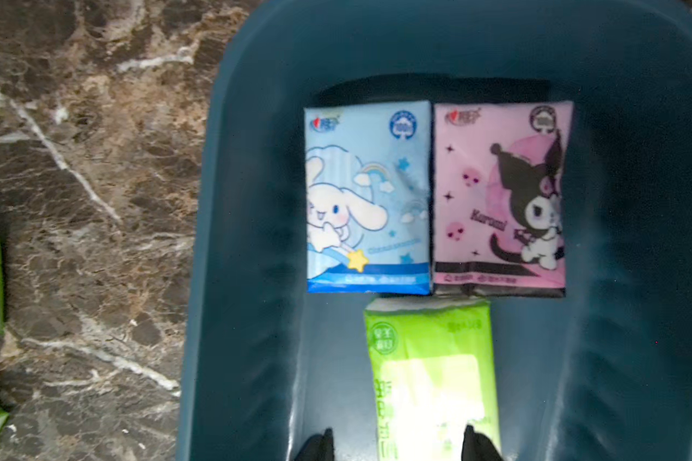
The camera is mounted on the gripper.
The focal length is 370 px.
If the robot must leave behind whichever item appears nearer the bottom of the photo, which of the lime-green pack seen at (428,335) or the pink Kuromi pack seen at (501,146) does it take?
The pink Kuromi pack
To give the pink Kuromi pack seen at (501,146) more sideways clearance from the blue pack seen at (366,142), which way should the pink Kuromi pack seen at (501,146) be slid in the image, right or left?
Right
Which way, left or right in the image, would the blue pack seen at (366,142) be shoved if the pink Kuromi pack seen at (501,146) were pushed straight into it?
Left
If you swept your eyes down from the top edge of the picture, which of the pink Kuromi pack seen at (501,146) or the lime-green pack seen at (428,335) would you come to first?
The pink Kuromi pack
